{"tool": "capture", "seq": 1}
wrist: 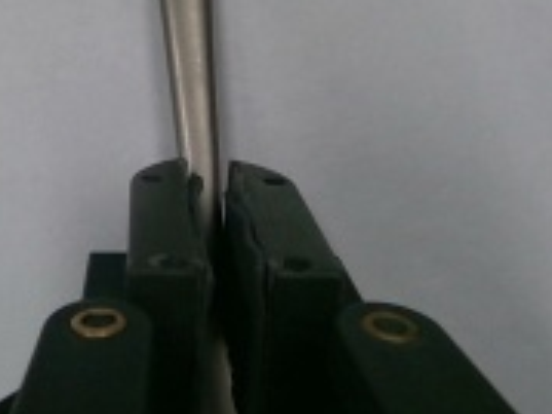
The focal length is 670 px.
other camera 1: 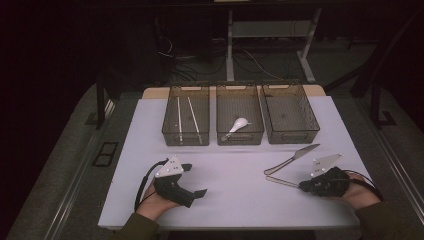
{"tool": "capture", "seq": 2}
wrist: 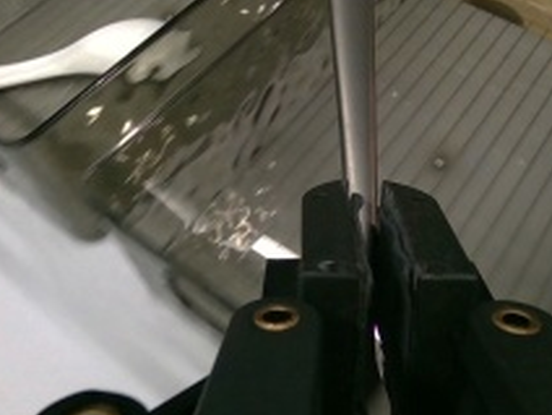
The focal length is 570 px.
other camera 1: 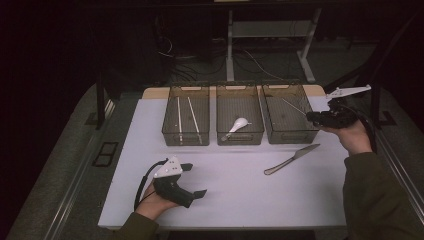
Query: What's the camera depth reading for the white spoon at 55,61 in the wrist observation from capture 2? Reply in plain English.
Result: About 30.5 cm.
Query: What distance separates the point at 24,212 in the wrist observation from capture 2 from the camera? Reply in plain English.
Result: The camera is 27.0 cm from the point at 24,212 in the wrist observation from capture 2.
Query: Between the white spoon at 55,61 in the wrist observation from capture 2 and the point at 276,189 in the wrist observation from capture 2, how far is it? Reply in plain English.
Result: 14.2 cm
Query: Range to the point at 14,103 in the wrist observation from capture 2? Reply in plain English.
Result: Its depth is about 30.3 cm.
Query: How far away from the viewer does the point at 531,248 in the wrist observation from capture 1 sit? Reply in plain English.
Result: I'd say 12.2 cm.
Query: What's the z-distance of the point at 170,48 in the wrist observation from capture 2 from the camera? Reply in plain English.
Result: Somewhere near 22.4 cm.
